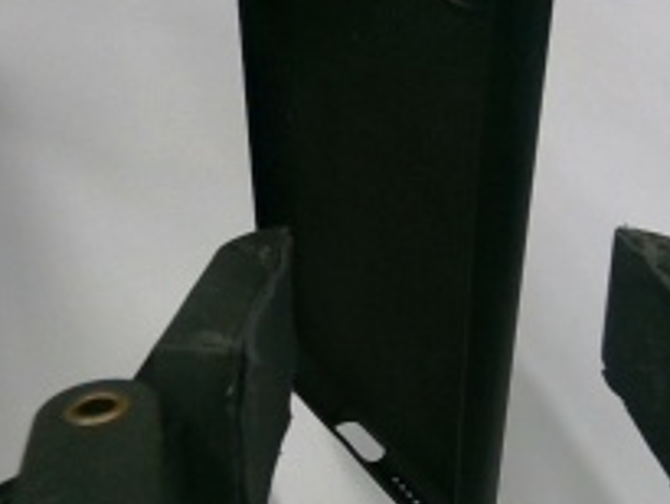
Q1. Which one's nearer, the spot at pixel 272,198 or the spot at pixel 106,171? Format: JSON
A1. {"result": "spot at pixel 272,198"}

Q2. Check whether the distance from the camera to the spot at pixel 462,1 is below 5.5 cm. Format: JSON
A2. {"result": false}

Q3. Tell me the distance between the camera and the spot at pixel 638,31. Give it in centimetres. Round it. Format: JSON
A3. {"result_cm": 39}

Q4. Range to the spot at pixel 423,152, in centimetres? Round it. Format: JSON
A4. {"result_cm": 12}

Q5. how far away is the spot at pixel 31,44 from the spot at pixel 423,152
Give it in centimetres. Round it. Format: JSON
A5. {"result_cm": 30}

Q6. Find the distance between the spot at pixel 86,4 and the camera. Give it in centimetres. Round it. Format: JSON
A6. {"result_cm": 38}

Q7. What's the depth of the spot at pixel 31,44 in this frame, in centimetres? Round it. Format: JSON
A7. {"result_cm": 35}

